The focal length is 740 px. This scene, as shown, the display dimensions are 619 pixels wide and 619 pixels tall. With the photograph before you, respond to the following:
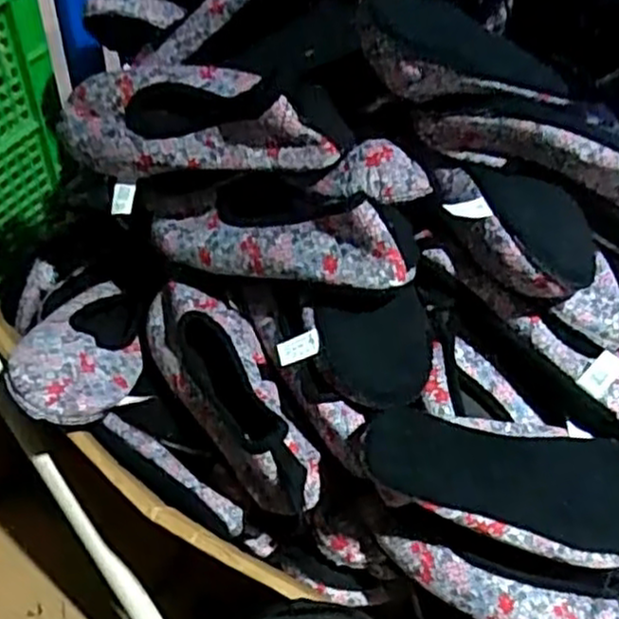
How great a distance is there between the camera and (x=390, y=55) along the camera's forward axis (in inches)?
21.05

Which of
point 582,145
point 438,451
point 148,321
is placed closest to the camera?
point 438,451

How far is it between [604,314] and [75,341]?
43.2cm

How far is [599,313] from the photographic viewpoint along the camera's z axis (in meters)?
0.58

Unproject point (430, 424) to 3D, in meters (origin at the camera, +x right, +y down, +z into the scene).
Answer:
(0.092, 0.087, 0.547)

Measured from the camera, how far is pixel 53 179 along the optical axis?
3.018 ft

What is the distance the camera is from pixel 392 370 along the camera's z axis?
1.850 ft

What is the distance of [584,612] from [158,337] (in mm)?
418

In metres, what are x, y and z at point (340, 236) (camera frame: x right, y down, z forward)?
(0.025, -0.053, 0.573)

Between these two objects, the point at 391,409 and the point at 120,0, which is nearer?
the point at 391,409

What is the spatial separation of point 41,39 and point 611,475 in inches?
27.98

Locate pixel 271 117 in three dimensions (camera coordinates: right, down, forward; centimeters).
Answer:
(-2.7, -13.9, 56.8)

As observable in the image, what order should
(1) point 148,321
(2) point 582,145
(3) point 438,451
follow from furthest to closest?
(1) point 148,321 > (2) point 582,145 > (3) point 438,451

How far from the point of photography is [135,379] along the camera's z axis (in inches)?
26.16

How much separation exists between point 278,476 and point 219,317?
16.7 cm

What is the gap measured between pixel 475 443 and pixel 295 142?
0.870ft

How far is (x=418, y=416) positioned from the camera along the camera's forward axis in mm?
545

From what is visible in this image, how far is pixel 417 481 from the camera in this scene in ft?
1.68

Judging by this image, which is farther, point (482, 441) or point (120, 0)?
point (120, 0)

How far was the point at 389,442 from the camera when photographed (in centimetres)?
52.3

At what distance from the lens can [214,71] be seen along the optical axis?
0.63 metres

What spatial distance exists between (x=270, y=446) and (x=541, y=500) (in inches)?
8.00

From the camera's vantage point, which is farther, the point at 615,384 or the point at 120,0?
the point at 120,0
